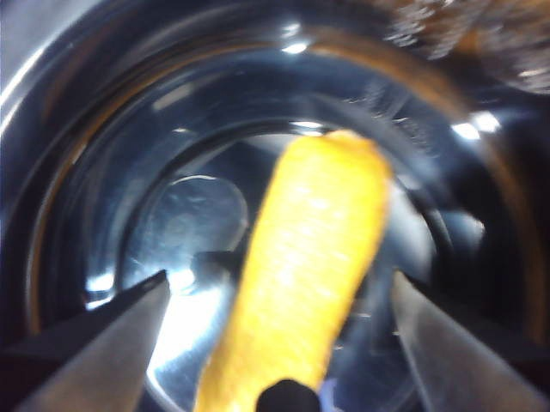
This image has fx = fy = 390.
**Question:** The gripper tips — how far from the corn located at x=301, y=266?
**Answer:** Around 2.8 centimeters.

